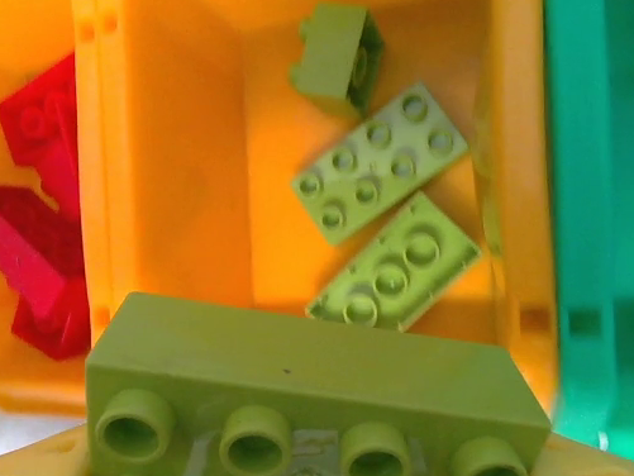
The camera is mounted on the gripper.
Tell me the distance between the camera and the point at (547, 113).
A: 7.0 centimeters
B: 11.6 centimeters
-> B
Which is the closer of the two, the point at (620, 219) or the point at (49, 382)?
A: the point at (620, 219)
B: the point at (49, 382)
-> A
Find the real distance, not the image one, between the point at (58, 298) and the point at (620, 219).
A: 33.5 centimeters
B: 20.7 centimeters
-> B
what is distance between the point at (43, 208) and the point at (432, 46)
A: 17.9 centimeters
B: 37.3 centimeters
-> A
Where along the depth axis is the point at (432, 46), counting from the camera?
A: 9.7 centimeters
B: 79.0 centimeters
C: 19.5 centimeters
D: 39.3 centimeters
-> C
